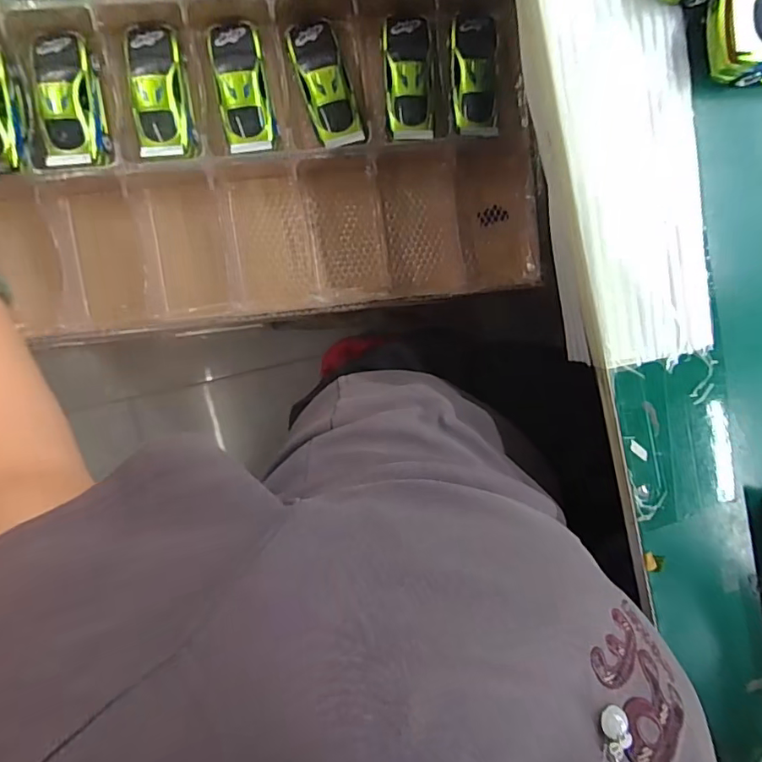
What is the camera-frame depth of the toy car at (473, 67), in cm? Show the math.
Edges: (473, 14), (473, 134)
Real size parallel to the image plane ≈ 12.3 cm
Size in pixels = 134 − 14 = 120 px
Focal length ≈ 510 px
Distance from the camera = focal length × real size / size in pixels = 510 × 12.3 / 120 = 52.3 cm
